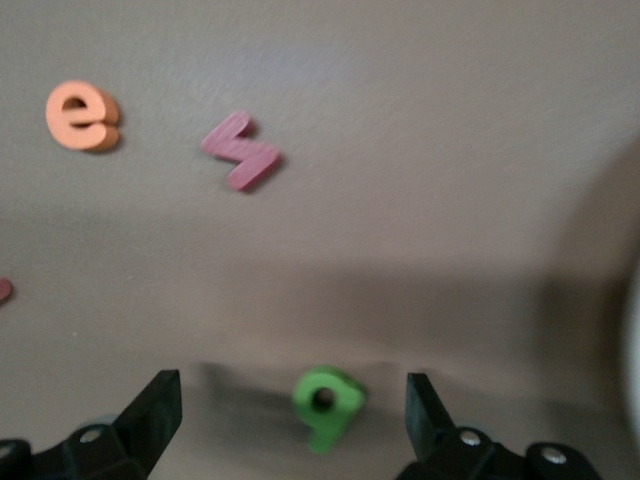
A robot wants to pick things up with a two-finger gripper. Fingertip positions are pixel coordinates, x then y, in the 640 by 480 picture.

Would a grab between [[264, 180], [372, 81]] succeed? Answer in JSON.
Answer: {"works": false, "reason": "finger_hits_object"}

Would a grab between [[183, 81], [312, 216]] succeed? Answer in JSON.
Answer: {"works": true}

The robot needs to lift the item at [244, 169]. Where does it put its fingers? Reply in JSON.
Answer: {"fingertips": [[202, 188], [285, 115]]}

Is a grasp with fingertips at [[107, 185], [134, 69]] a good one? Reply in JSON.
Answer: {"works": false, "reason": "slips"}

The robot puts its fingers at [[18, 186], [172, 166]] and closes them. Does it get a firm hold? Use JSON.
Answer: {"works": false, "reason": "misses"}

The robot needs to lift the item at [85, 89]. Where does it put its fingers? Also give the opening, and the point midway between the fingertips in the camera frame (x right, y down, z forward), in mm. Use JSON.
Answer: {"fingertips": [[75, 175], [101, 59]], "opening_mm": 48, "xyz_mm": [-95, -50, 156]}

